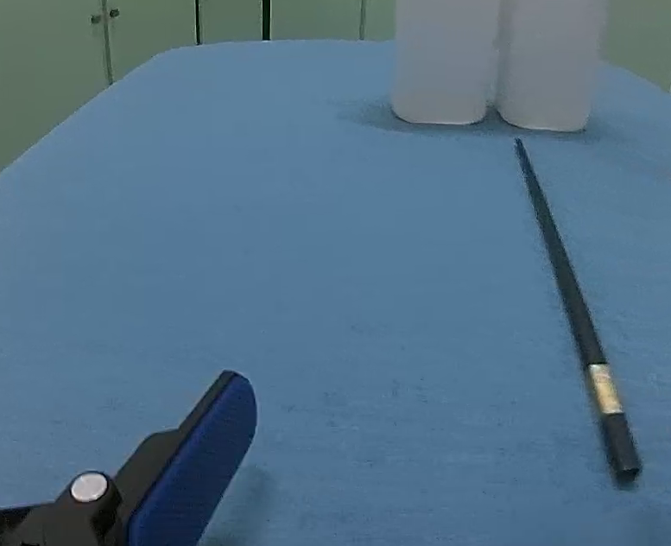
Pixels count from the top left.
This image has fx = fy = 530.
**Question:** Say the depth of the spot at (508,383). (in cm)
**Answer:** 15.3 centimeters

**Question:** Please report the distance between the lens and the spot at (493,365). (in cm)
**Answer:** 16.0 centimeters

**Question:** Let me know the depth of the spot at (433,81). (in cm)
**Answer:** 33.4 centimeters

